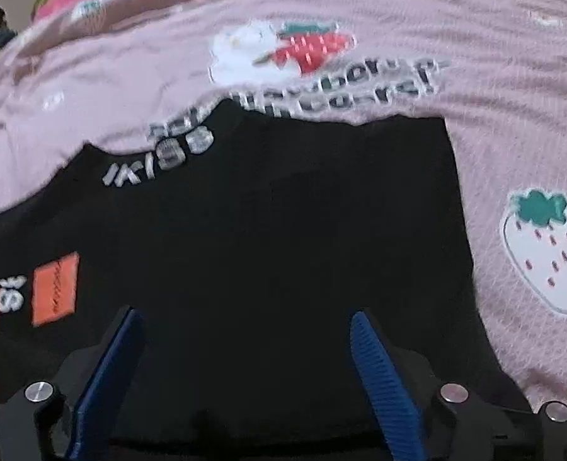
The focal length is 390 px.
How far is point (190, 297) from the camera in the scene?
0.190m

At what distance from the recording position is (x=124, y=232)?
0.234 m

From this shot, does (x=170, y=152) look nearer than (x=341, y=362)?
No

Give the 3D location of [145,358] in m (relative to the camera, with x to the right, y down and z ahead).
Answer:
(-0.067, 0.064, 0.175)

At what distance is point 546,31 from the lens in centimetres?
26.1

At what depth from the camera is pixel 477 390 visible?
0.124 meters

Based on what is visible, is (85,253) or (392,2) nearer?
(85,253)

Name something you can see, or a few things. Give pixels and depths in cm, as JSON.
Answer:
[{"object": "strawberry sheet", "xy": [564, 106], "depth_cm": 20.2}]

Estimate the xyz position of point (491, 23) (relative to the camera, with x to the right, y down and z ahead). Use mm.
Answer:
(202, -191, 289)

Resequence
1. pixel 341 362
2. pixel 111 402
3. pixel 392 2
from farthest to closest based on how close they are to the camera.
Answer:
pixel 392 2 > pixel 341 362 > pixel 111 402

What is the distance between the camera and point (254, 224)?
0.208 meters

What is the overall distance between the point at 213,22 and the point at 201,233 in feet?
1.163

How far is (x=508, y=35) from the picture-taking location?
27.0cm

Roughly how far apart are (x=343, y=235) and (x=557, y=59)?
0.784 feet

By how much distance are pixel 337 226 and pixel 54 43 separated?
1.999 ft

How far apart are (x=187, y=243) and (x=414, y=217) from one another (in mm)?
123

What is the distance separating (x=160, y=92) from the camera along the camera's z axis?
0.361 meters

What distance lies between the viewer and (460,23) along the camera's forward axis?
0.980ft
